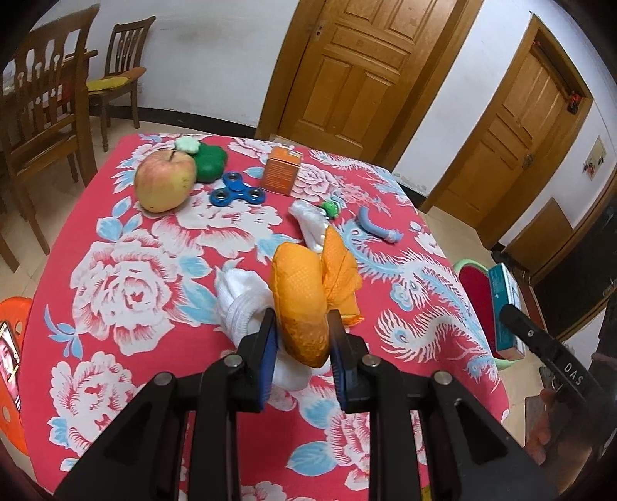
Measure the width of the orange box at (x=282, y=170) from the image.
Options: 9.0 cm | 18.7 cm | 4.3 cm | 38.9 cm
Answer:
4.3 cm
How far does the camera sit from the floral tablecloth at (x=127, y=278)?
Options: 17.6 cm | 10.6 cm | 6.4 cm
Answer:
17.6 cm
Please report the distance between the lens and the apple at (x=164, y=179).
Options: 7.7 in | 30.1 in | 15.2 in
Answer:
7.7 in
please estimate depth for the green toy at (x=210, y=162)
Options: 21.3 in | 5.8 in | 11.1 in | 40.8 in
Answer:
11.1 in
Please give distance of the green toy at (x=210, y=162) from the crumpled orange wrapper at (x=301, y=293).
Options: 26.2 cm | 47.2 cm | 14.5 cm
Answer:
26.2 cm
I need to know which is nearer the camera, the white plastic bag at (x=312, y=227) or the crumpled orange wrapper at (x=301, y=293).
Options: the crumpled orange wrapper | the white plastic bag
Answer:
the crumpled orange wrapper
